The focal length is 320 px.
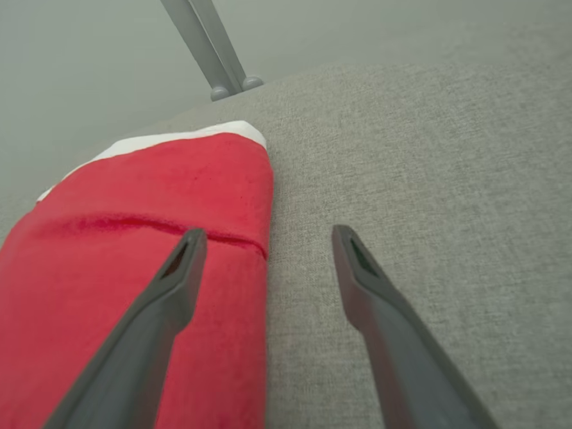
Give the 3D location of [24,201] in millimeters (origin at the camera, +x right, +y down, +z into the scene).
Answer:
(-273, -14, 304)

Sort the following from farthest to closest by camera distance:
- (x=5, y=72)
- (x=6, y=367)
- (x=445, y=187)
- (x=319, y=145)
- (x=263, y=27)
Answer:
1. (x=5, y=72)
2. (x=263, y=27)
3. (x=319, y=145)
4. (x=445, y=187)
5. (x=6, y=367)

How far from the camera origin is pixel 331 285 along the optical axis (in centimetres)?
14.5

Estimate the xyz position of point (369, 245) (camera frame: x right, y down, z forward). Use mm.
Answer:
(38, 15, 151)

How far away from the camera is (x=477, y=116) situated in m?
0.178

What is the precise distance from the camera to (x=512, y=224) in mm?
138

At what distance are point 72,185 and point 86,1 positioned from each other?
477 millimetres

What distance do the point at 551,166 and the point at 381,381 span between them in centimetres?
13.6

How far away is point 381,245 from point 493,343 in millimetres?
54

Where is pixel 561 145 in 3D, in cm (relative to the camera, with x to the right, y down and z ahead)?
(12.6, -3.2, 15.3)

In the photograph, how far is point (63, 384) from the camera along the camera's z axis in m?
0.101

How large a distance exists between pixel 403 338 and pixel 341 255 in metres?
0.032

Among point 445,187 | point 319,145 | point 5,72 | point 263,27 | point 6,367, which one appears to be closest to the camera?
point 6,367

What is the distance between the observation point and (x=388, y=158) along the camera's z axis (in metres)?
0.179

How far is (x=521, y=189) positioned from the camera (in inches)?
5.74

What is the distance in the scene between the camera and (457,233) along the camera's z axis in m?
0.143

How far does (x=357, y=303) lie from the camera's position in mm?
86

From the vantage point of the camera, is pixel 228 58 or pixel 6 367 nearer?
pixel 6 367

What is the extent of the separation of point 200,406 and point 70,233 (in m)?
0.110

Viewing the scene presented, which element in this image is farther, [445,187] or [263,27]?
[263,27]

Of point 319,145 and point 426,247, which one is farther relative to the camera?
point 319,145

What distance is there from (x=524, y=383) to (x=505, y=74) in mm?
168

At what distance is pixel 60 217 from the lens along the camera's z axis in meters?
0.155
